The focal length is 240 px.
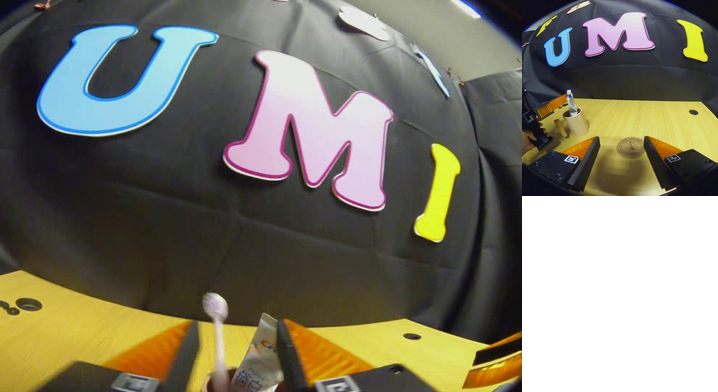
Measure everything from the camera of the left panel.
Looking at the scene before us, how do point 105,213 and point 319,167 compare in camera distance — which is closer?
point 105,213

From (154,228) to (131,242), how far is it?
0.160ft

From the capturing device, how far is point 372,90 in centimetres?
46.5

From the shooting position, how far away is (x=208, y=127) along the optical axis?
0.352 meters

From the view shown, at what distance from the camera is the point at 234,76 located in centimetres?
36.5

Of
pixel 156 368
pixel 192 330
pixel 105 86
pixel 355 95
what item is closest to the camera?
pixel 156 368

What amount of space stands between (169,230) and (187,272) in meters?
0.085

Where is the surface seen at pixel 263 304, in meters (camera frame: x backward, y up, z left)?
(-0.384, -0.227, -0.008)

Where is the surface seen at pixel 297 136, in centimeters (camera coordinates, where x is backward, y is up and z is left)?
(-39.3, 11.9, -6.5)

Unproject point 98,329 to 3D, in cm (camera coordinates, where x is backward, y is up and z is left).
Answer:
(-21.8, -21.1, 23.1)

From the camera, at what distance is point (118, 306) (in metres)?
0.311

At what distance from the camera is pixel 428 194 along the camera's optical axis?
1.654ft

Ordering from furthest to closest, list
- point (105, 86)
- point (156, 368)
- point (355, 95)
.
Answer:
point (355, 95), point (105, 86), point (156, 368)

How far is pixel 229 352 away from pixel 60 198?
0.395 metres

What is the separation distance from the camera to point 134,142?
1.040ft

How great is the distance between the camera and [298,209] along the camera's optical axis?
39.8 centimetres

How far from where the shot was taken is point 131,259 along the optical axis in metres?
0.324

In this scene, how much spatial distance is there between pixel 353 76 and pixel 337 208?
0.359 m

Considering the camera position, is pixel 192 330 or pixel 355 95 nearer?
pixel 192 330

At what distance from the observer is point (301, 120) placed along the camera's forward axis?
1.307 feet

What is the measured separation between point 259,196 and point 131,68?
34.9 centimetres

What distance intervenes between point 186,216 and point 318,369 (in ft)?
1.038

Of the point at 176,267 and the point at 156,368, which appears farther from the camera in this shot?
the point at 176,267
